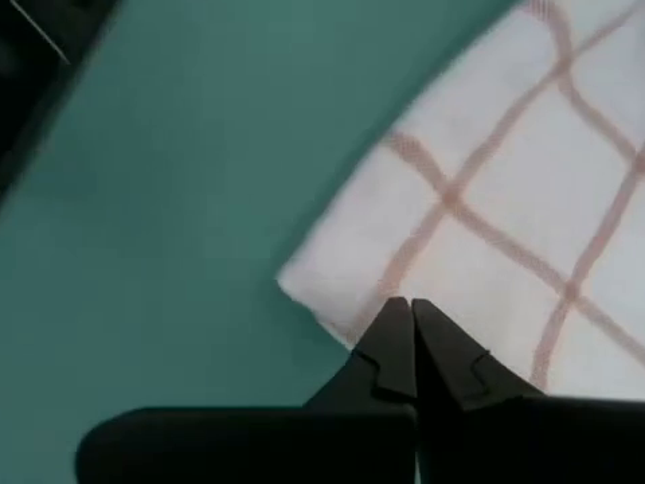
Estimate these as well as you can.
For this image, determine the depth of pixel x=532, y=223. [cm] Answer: 16.7
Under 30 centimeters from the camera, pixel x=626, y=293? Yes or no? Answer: Yes.
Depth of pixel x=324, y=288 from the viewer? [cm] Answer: 15.5
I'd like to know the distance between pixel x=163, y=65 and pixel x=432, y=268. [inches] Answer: 4.8
